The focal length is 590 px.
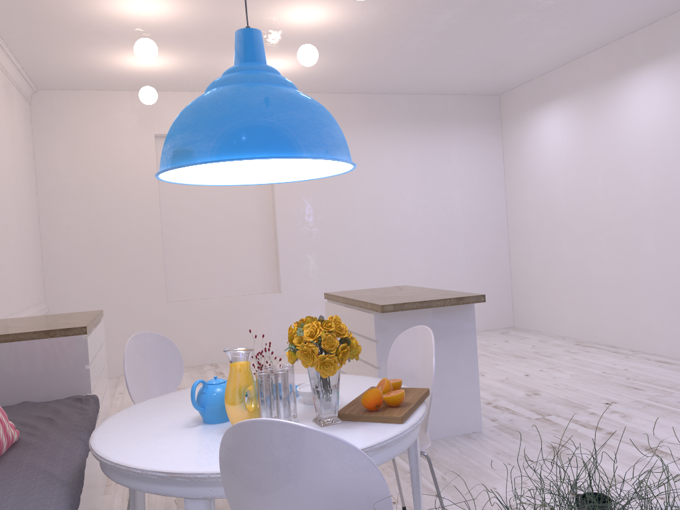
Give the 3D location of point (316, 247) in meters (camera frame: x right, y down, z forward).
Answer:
(-0.27, -0.09, 6.69)

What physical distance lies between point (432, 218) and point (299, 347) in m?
5.52

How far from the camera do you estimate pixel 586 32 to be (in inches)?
207

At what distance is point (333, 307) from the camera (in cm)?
415

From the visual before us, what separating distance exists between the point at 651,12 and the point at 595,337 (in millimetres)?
3095

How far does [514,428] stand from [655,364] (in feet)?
6.99

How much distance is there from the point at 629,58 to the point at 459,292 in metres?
3.27

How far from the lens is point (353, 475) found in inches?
46.4

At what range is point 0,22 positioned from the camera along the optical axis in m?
4.18

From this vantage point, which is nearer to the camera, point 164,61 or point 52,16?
point 52,16

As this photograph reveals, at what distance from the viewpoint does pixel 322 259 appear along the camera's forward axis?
22.0ft

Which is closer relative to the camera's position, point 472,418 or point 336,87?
point 472,418

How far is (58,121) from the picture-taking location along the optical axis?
5.90m

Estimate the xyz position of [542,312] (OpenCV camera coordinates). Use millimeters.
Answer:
(2367, 672, 6894)

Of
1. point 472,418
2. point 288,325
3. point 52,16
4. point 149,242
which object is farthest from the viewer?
point 288,325

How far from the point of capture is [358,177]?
6848mm

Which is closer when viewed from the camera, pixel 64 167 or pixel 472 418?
pixel 472 418

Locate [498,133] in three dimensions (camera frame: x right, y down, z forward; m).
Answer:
(1.99, -1.52, 7.40)

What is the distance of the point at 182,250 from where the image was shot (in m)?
6.39

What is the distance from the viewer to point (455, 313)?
3.53 metres

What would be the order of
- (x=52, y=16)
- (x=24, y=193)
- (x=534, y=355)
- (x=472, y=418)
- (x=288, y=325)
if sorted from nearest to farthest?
(x=472, y=418), (x=52, y=16), (x=24, y=193), (x=534, y=355), (x=288, y=325)

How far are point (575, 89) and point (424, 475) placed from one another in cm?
467

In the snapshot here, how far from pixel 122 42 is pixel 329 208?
2836 mm
